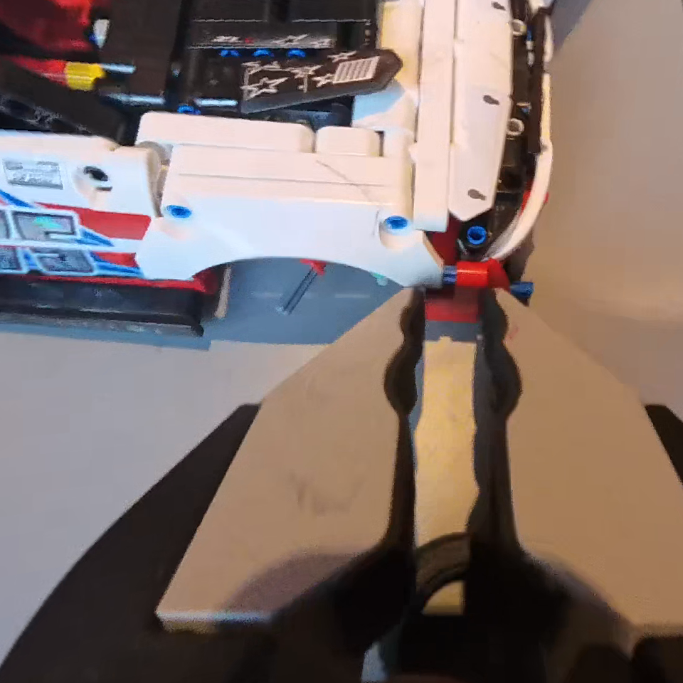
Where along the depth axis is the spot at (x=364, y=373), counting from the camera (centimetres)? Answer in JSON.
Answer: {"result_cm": 10.2}
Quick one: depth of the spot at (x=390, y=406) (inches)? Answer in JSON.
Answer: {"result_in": 3.7}
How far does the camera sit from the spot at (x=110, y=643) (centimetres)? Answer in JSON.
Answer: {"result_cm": 6.7}
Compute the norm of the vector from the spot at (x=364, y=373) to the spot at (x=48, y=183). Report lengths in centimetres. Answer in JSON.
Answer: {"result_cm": 8.6}
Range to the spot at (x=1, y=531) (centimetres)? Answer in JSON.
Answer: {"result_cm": 17.1}
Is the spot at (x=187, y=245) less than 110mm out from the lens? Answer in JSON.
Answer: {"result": false}
